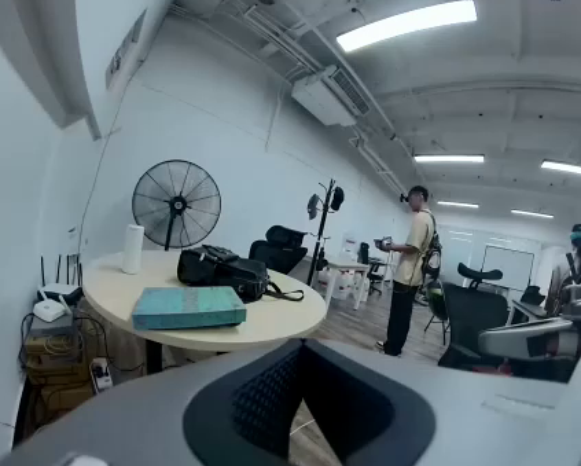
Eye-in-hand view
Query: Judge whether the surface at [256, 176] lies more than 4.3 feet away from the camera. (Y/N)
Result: Y
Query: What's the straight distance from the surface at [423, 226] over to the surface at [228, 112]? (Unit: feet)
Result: about 7.9 feet
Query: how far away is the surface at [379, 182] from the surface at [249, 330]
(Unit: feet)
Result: about 17.4 feet
